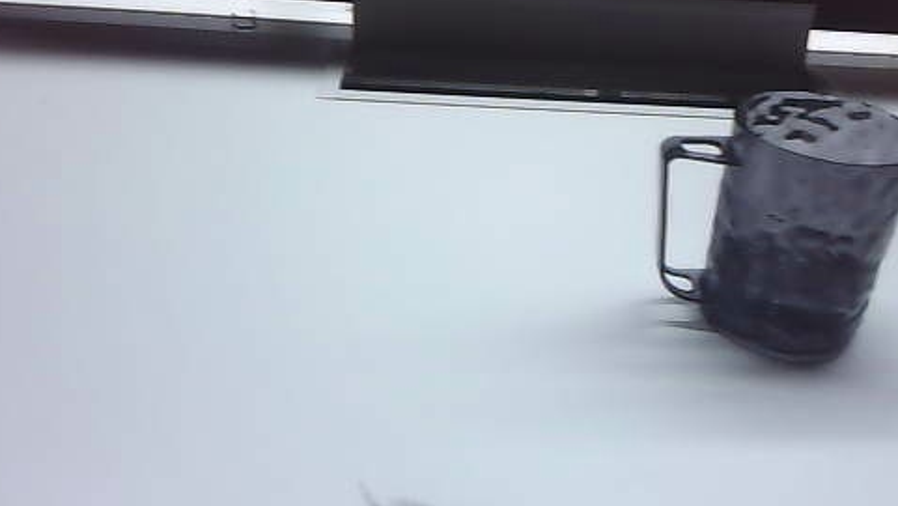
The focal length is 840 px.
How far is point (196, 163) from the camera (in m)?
0.49
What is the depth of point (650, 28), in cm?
66.9
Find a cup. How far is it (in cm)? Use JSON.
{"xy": [805, 224], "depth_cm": 34.5}
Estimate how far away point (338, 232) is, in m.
0.44
